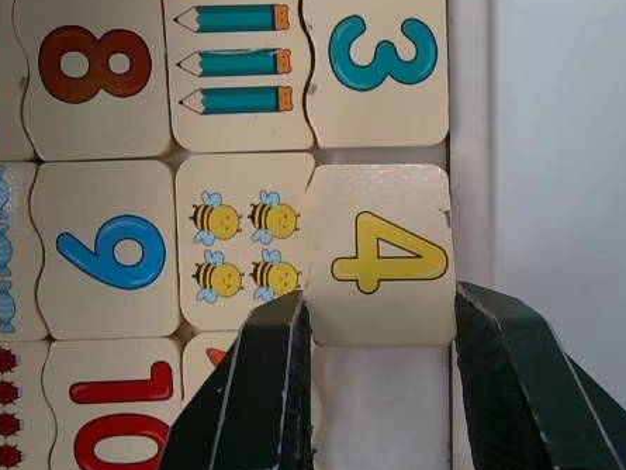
Q1. closer one? point (500, 318) / the puzzle board seen at (473, 104)
Use a full sentence.
A1. Between the puzzle board seen at (473, 104) and point (500, 318), the nearer to the camera turns out to be point (500, 318).

Q2. Depth-wise, which is further back, point (218, 394) or point (251, 152)? Use a full sentence.
A2. In terms of distance to the camera, between point (218, 394) and point (251, 152) the larger belongs to point (251, 152).

Q3. What is the depth value of point (23, 394)? Use a full sentence.
A3. Point (23, 394) lies at roughly 113 millimeters from the camera.

Q4. How far does point (17, 86) sit from the puzzle board seen at (473, 104)? Use a full sentence.
A4. The puzzle board seen at (473, 104) and point (17, 86) sit about 91 millimeters from each other.

Q5. How much distance separates the camera from point (62, 75)? Use a full sentence.
A5. In camera coordinates, point (62, 75) has a depth of 108 millimeters.

Q6. please estimate depth for point (245, 41)
Use a full sentence.
A6. The depth of point (245, 41) is 109 millimeters.

Q7. Give me the range from the camera to point (17, 86). Use a full sentence.
A7. The picture puts point (17, 86) at a depth of 109 millimeters.

Q8. Measure the straight-line distance from point (245, 41) to point (251, 152). Tell me briefly.
A8. Straight-line distance, point (245, 41) to point (251, 152): 22 millimeters.

